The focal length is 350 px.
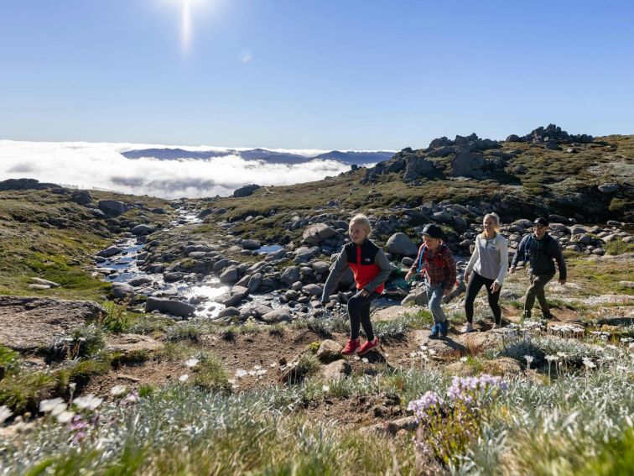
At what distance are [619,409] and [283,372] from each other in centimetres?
505

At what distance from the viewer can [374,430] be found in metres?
3.53

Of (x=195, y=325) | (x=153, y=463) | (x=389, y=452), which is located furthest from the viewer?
(x=195, y=325)

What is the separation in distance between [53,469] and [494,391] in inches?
127

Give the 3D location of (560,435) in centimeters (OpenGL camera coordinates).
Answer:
(129, -104, -185)

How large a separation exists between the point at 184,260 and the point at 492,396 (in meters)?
33.0

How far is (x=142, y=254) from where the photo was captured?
3769cm

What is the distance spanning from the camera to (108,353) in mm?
6168

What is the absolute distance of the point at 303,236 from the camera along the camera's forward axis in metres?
35.4

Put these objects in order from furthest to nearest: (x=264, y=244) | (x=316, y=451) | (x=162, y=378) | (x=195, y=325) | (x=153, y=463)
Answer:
(x=264, y=244), (x=195, y=325), (x=162, y=378), (x=316, y=451), (x=153, y=463)

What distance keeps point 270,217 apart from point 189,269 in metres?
22.1

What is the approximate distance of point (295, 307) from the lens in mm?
21688

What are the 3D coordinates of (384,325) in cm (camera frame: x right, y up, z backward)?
(182, -235, -943)

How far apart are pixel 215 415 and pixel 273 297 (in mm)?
21005

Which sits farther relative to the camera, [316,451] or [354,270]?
[354,270]

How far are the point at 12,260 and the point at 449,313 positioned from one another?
32437 mm

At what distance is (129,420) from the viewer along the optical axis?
8.32 ft

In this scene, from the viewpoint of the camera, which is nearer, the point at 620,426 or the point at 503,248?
the point at 620,426

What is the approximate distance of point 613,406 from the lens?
2.43 meters

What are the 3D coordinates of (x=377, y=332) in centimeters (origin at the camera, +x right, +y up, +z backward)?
(156, -244, -900)

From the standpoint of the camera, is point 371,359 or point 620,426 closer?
point 620,426

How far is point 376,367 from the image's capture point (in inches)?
256

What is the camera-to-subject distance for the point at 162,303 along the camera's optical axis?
826 inches
